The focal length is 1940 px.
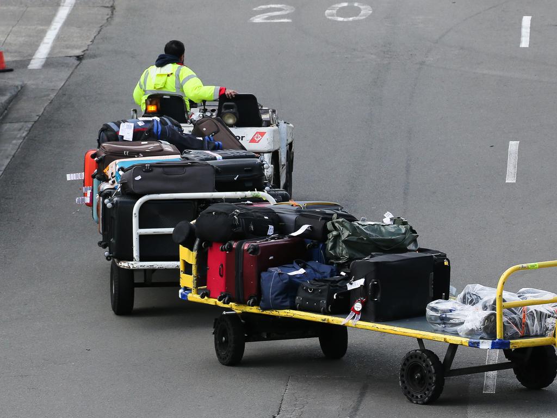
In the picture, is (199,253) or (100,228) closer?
(199,253)

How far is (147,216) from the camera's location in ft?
58.0

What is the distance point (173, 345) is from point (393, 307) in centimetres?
373

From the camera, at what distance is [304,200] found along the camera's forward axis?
28.4 m

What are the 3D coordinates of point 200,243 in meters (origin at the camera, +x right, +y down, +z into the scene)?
(-0.64, 0.28, 15.92)

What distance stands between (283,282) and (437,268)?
115cm

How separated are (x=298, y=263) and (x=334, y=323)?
154cm

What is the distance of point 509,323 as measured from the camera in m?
12.9

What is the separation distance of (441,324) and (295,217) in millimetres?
2907

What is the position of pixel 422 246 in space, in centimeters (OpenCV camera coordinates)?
(176, 45, 2369)

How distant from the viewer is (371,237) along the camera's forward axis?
48.3ft

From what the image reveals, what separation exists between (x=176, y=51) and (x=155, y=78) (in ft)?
1.33

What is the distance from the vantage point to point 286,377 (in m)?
14.9

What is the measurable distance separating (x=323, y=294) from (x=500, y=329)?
1.84m

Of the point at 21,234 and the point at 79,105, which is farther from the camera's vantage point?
the point at 79,105

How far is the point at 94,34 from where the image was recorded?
44250 mm

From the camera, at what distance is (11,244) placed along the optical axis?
79.8 ft

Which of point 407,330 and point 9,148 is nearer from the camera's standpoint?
point 407,330

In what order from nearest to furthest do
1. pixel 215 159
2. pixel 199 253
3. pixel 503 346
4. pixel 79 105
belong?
pixel 503 346
pixel 199 253
pixel 215 159
pixel 79 105

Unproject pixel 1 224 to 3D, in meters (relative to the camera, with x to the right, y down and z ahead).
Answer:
(-3.71, 0.21, 26.00)

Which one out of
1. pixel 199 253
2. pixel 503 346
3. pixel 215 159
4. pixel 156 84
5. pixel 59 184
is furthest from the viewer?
pixel 59 184

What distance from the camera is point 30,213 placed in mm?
27000

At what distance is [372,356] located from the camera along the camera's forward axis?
1608 cm
